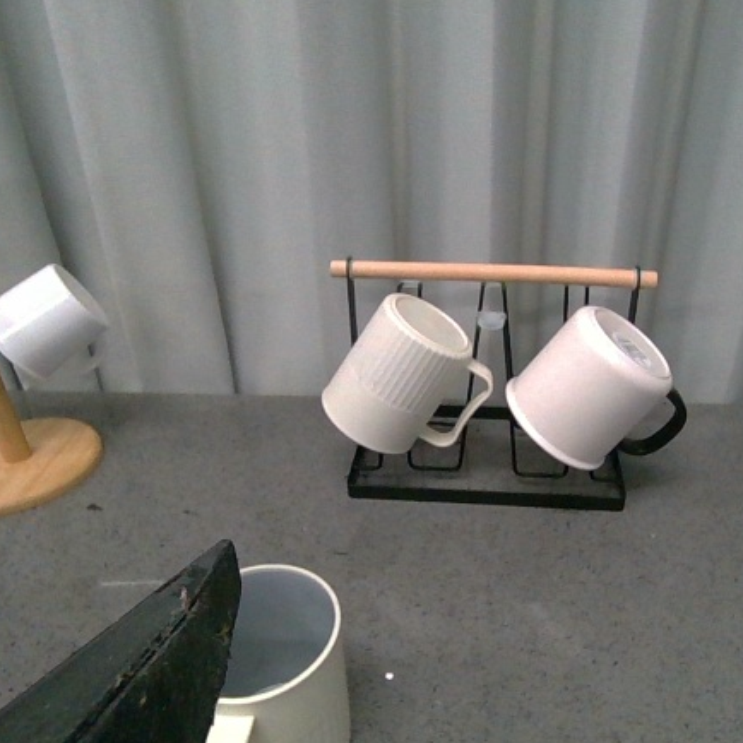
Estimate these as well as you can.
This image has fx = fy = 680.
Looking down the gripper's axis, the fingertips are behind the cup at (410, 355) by 0.362m.
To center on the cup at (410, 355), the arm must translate left.
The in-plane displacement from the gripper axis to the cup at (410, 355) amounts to 0.036m left and 0.143m down.
